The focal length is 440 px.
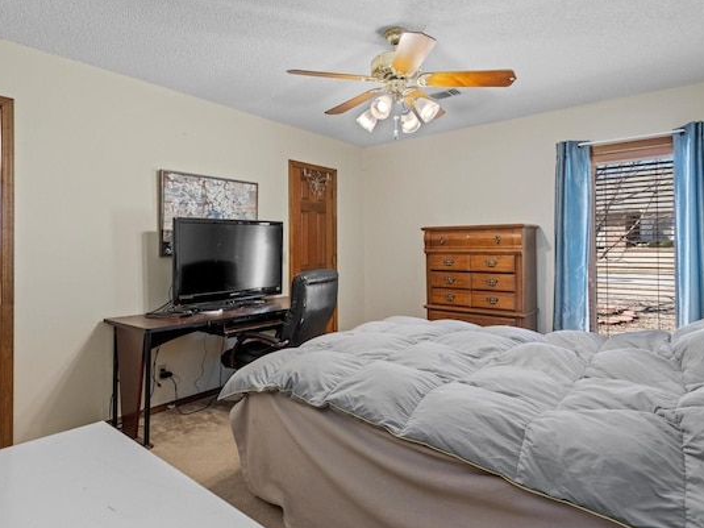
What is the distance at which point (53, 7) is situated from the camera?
2.20m

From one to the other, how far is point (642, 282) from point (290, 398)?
3.32 meters

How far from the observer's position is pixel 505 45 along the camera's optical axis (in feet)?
8.78

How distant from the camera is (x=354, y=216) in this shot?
5.27m

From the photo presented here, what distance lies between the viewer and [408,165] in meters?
4.97

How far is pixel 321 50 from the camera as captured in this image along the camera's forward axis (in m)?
2.71

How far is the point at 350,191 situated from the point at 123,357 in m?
3.09

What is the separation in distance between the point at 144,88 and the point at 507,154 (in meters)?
3.27

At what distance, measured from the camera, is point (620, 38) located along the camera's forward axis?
103 inches

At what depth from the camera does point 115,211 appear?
10.4 ft

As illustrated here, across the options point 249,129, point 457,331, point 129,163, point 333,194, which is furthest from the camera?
point 333,194

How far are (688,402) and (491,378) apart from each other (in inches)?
23.6

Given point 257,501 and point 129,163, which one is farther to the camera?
point 129,163

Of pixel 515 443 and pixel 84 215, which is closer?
pixel 515 443

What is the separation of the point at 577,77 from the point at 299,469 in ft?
10.5

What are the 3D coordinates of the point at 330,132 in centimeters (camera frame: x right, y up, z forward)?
(-23, 142, 466)

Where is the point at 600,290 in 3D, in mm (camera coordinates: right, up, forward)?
(2214, -228, 3974)

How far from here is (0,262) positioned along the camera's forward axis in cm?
263

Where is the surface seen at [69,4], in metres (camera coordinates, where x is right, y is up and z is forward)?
(-1.46, 1.34, 2.18)

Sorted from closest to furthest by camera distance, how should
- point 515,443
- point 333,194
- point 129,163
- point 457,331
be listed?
point 515,443 → point 457,331 → point 129,163 → point 333,194

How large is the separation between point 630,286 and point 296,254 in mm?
3086

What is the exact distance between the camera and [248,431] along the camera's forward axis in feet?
7.15

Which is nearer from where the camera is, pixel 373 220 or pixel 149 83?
pixel 149 83
